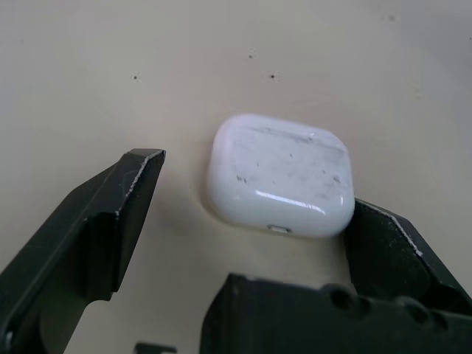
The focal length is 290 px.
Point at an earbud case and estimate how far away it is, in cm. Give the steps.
Pixel: (279, 172)
Endpoints: (209, 163), (353, 189)
Apparent size = √((353 - 209)² + (189 - 163)²) = 146 px
Actual size ≈ 4.6 cm
Depth = focal length × actual size / apparent size = 290 × 4.6 / 146 = 9.1 cm
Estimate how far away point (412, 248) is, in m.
0.069
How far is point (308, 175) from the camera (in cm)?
9.0
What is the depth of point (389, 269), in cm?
7.5
